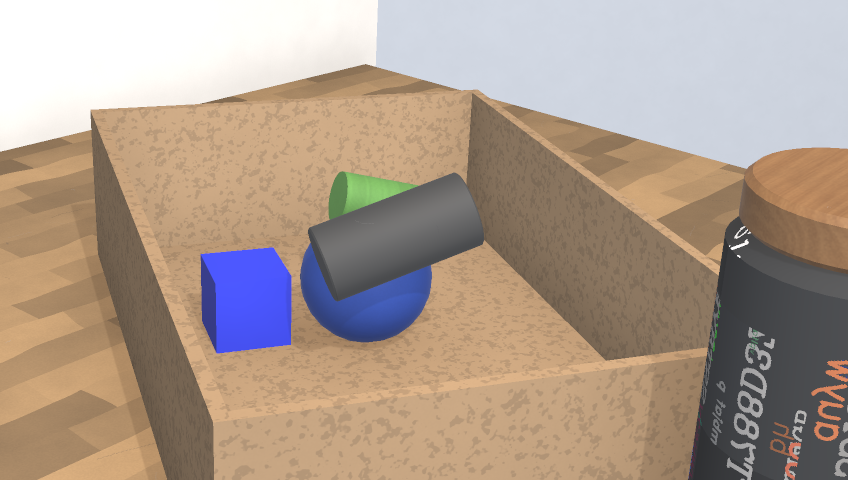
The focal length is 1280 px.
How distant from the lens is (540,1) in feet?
10.161

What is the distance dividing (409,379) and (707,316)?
128 mm

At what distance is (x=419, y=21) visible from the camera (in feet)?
10.178

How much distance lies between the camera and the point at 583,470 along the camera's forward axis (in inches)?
15.89

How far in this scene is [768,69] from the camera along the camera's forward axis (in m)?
3.190

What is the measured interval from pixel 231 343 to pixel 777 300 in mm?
270

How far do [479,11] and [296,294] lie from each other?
101.35 inches

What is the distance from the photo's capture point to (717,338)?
0.366 m

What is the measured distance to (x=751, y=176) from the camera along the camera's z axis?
1.160ft

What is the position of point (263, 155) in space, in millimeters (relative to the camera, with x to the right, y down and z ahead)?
(-81, -43, 644)

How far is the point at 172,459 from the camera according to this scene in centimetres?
43.9

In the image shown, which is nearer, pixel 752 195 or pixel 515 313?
pixel 752 195

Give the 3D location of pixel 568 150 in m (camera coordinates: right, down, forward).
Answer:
(0.094, -0.058, 0.829)

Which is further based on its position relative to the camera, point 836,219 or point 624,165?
point 624,165

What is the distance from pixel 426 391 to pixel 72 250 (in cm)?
32.4

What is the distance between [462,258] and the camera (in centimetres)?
64.8

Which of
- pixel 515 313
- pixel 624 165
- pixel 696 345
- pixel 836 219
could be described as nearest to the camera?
pixel 836 219
